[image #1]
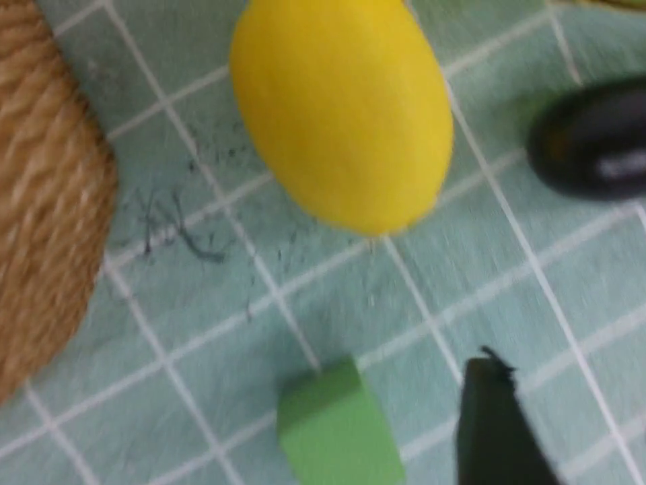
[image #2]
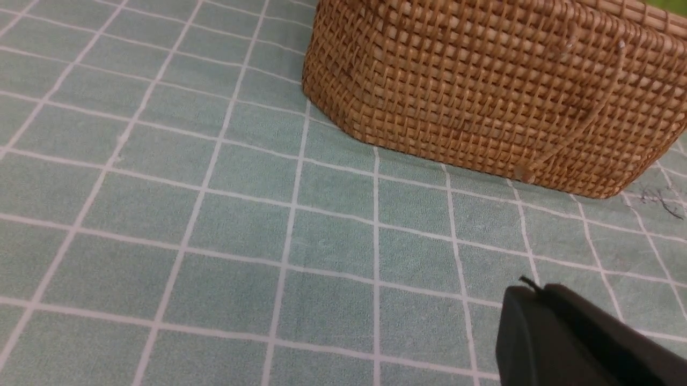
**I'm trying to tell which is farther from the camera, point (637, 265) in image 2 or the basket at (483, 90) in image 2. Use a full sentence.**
Comparing point (637, 265) in image 2 with the basket at (483, 90) in image 2, the object at greater depth is point (637, 265) in image 2.

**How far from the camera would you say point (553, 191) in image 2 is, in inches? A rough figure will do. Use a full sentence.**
Point (553, 191) in image 2 sits 14 inches from the camera.

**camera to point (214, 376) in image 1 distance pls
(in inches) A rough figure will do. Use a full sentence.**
Point (214, 376) in image 1 sits 10 inches from the camera.

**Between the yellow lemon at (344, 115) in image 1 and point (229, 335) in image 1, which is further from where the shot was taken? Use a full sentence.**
Of point (229, 335) in image 1 and the yellow lemon at (344, 115) in image 1, the camera is farther from point (229, 335) in image 1.

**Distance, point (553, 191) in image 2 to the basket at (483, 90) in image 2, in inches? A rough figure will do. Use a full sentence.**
From point (553, 191) in image 2 to the basket at (483, 90) in image 2 it is 5 inches.

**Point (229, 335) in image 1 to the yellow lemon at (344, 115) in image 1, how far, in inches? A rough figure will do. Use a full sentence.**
The straight-line distance between point (229, 335) in image 1 and the yellow lemon at (344, 115) in image 1 is 4 inches.

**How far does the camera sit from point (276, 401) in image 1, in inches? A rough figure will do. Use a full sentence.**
The depth of point (276, 401) in image 1 is 10 inches.

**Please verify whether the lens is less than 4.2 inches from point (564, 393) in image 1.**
No

